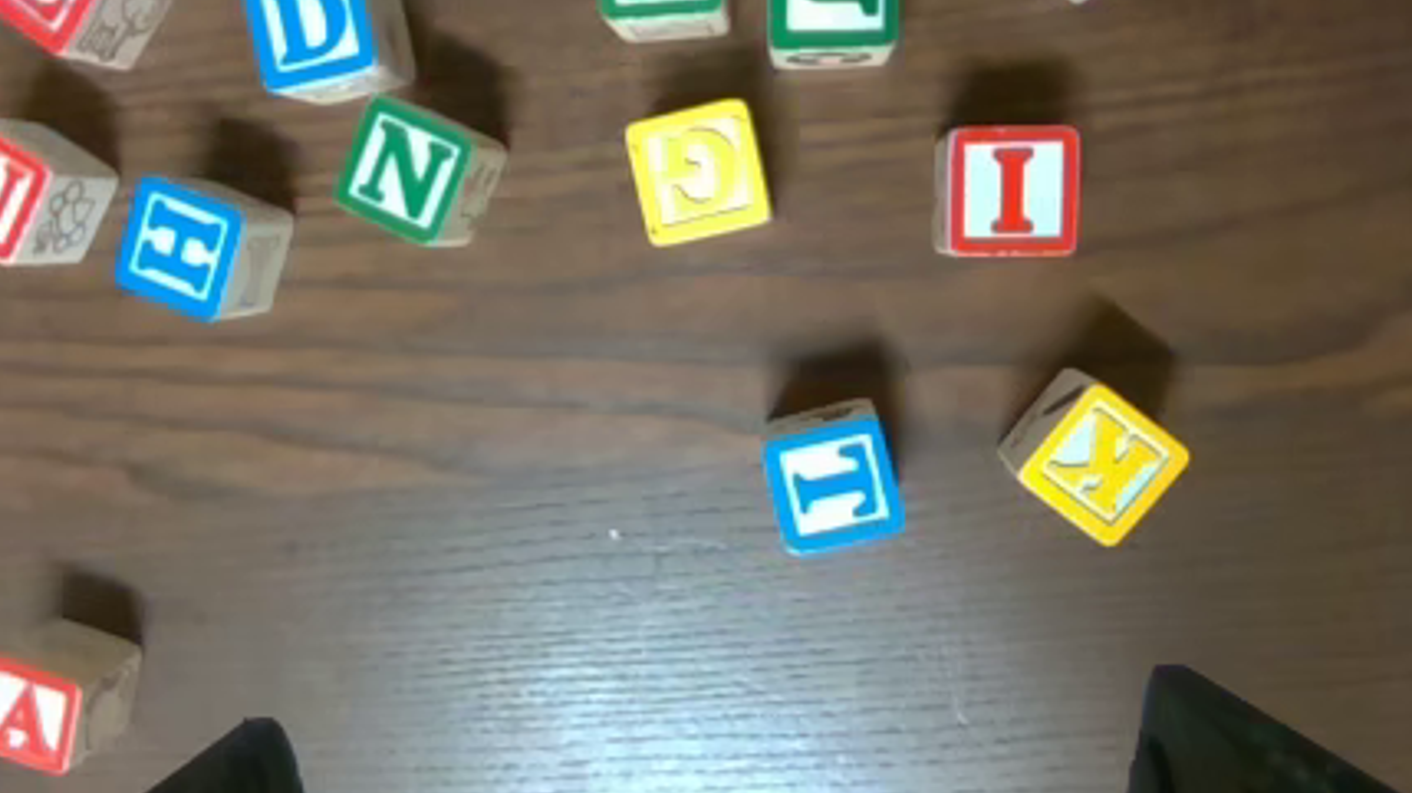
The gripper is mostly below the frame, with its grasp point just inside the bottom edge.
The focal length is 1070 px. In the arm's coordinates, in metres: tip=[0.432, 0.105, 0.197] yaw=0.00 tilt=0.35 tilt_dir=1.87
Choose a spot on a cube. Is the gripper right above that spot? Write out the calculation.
Cube: at (31, 709)
Spot straight below the gripper: (763, 463)
Gap right in the picture ≈ -0.207 m
Gap up in the picture ≈ -0.077 m
Picture right, in the arm's axes = (cos(yaw), sin(yaw)) = (cos(0.00), sin(0.00)) = (1.000, 0.000)
Picture up, in the arm's axes = (-sin(yaw), cos(yaw)) = (0.000, 1.000)
Move = gap right × picture right + gap up × picture up = -0.207 × (1.000, 0.000) + (-0.077) × (0.000, 1.000) = (-0.207, -0.077) m
Goal = tip + move = (0.432, 0.105) + (-0.207, -0.077) = (0.225, 0.028) m
Distance to move = √((-0.207)² + (-0.077)²) = 0.221 m
Lined up (within 0.02 m)? 0.221 ≥ 0.02, so no
